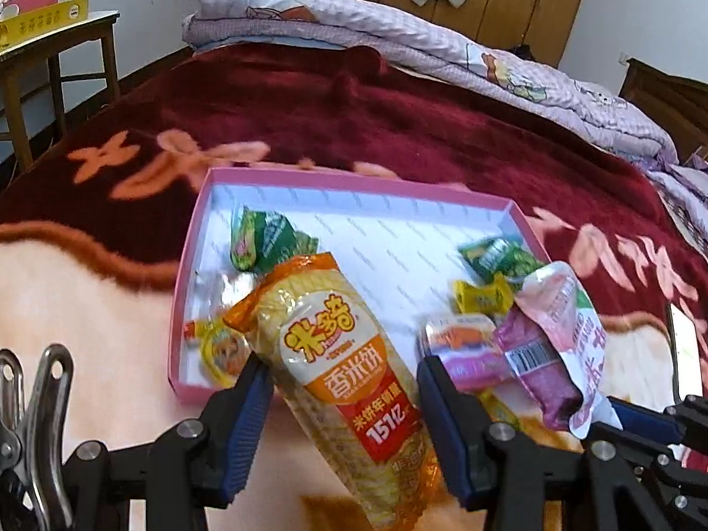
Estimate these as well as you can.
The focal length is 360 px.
the orange rice-cracker pack located at <343, 380> breadth (centimetres): 3.9
